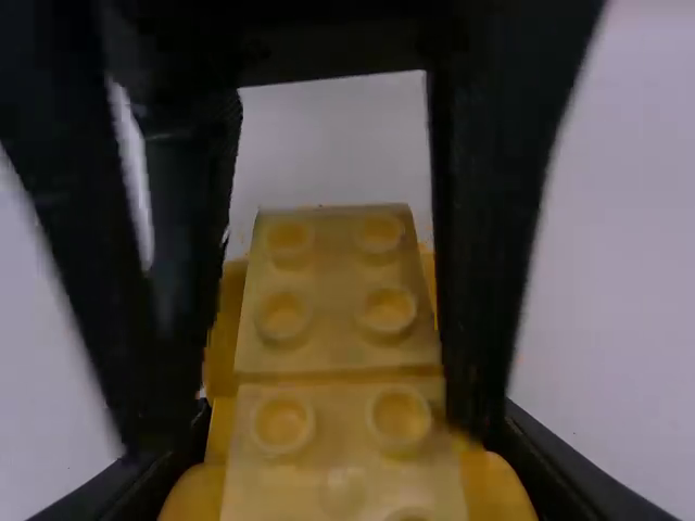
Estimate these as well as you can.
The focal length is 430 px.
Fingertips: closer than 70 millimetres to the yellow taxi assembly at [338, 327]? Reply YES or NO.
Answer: YES
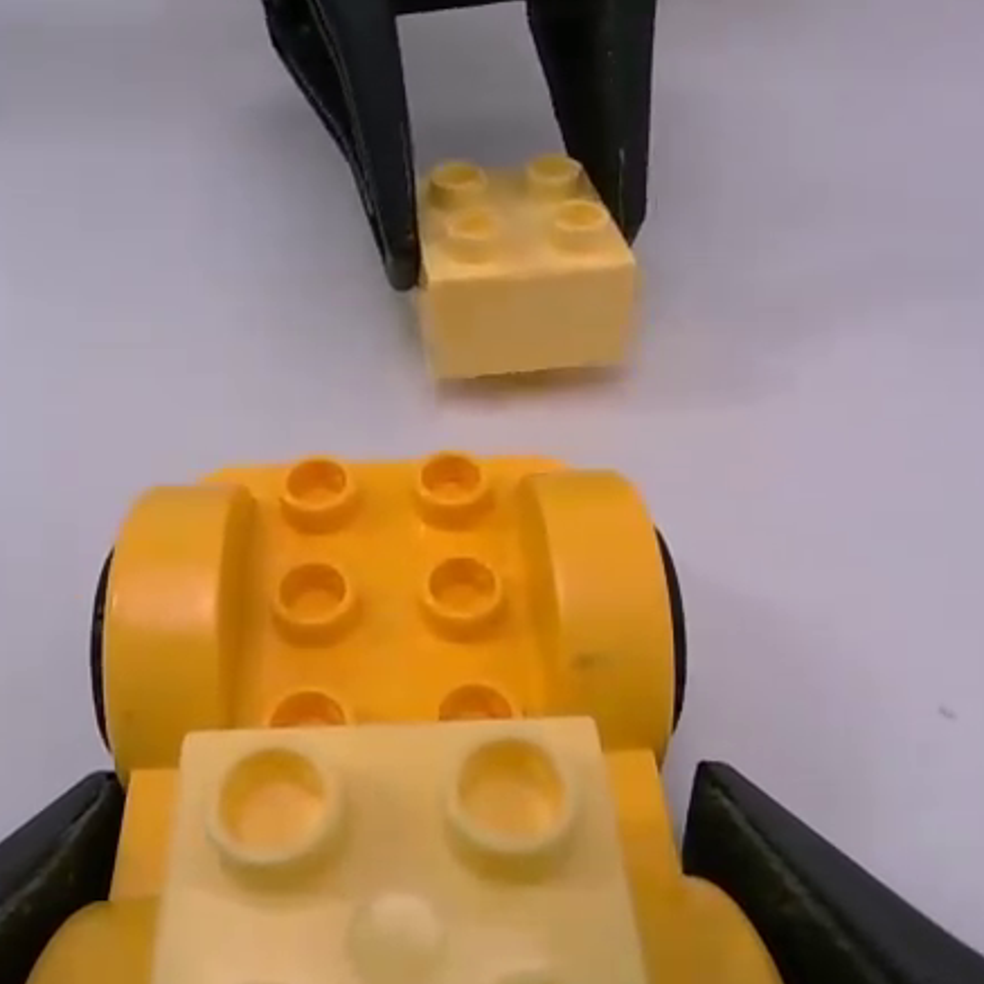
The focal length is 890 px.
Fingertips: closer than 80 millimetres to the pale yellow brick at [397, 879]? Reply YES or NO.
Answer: YES
